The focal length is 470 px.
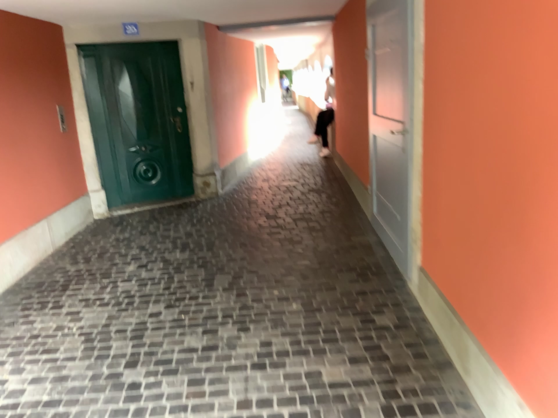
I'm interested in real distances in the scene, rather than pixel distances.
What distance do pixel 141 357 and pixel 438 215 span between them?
1.83m

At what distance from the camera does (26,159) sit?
394 cm

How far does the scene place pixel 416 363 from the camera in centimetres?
240

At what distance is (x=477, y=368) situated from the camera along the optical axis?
82.0 inches

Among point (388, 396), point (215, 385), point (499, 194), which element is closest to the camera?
point (499, 194)

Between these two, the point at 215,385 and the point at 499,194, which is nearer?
the point at 499,194

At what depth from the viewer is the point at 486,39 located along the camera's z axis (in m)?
1.85

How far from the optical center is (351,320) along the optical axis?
2863mm

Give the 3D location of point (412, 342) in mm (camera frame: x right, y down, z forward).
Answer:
(764, 736, 2590)

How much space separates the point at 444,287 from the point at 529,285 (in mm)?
953

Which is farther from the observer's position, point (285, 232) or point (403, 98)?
point (285, 232)

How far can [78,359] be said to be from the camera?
264cm

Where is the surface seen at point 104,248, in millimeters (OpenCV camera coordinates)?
(-1629, 375, 4488)

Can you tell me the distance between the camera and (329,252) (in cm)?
397

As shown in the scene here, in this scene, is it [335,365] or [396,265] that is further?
[396,265]

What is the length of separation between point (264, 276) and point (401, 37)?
6.37ft

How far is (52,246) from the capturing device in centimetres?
428

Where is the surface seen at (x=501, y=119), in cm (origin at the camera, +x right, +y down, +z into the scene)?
(85, -33, 174)

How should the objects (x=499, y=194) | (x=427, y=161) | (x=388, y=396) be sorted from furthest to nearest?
(x=427, y=161) > (x=388, y=396) > (x=499, y=194)

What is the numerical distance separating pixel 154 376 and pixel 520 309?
1.76 metres

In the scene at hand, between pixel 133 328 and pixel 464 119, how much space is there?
225 centimetres

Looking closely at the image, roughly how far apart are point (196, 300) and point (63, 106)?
2.71 m

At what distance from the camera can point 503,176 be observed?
5.76 feet
